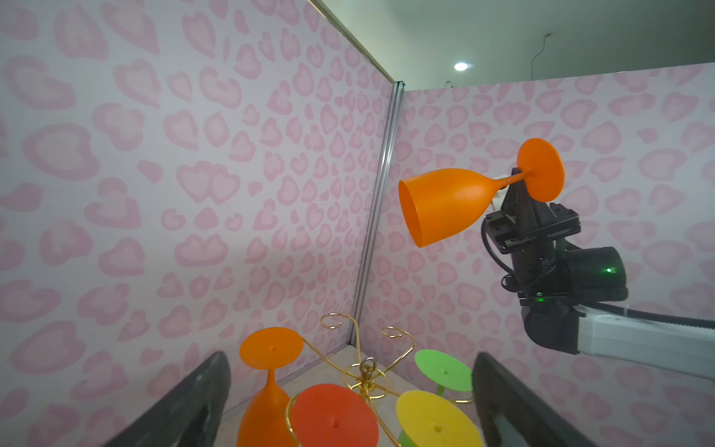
Horizontal alignment with the bowl near 445,205 requires moving which way, left or right? Right
Along the gripper's pointing direction, how far is the fingertip plane from the bowl near 445,205? Approximately 201 millimeters
